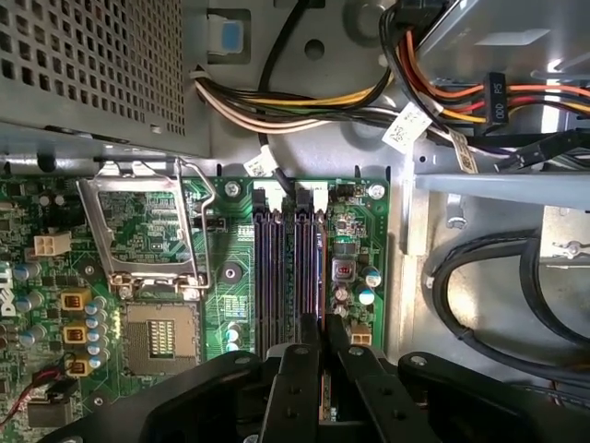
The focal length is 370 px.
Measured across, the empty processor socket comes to 3.9cm.
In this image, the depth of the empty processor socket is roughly 19.3cm.
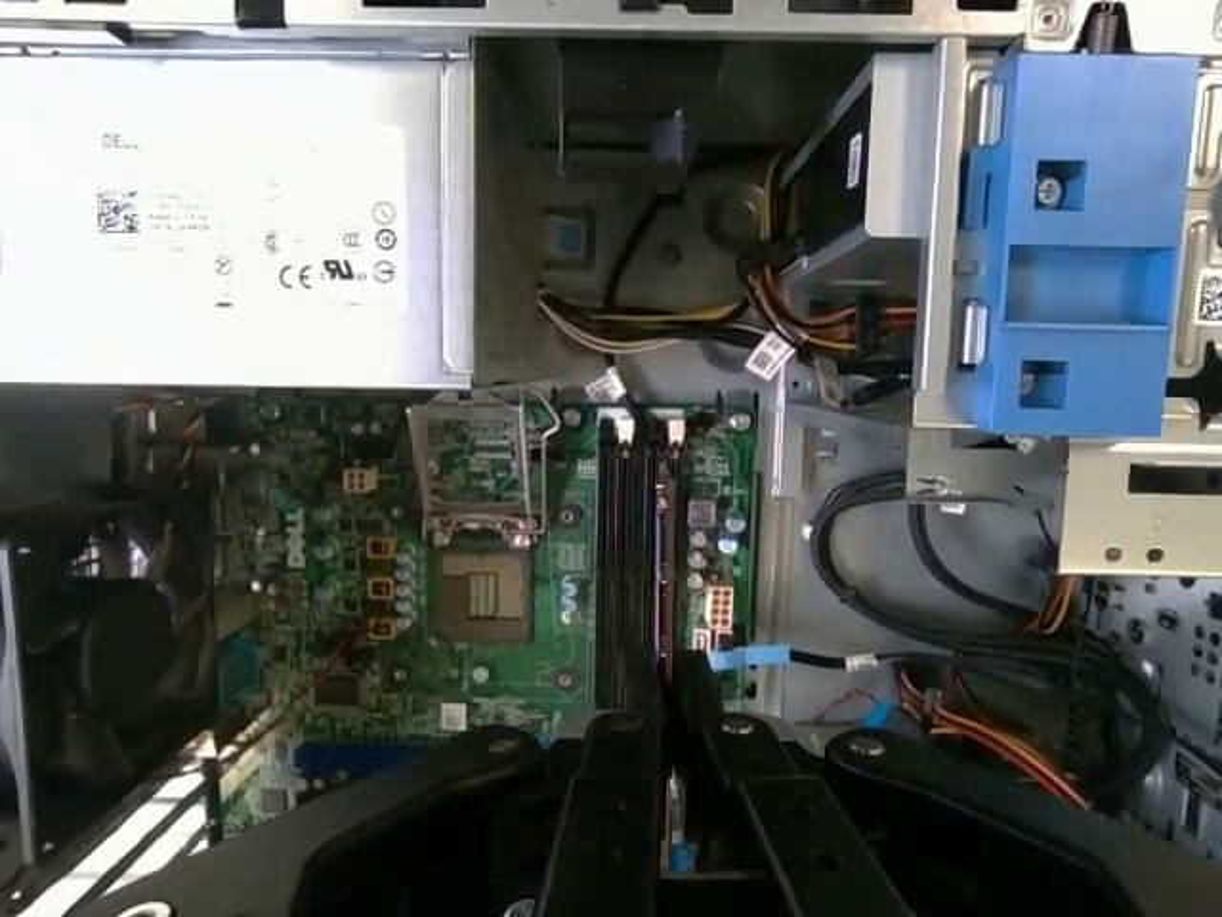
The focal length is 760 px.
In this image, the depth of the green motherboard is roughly 33.1cm.
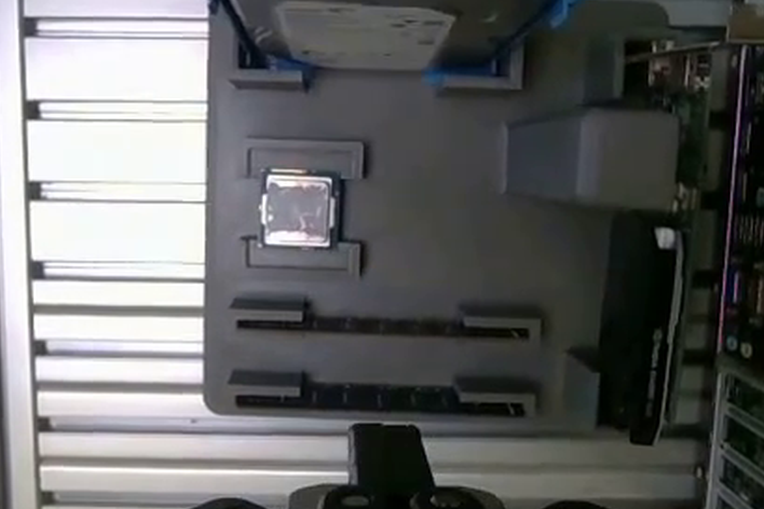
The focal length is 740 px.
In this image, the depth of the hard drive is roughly 22.8cm.
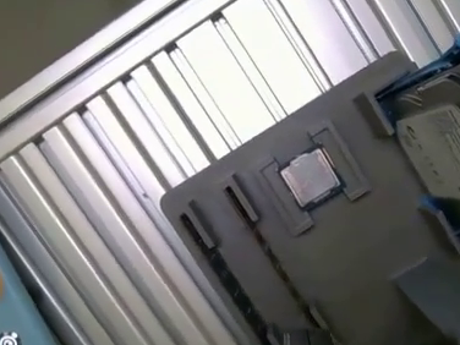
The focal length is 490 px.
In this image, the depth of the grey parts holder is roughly 35.8cm.
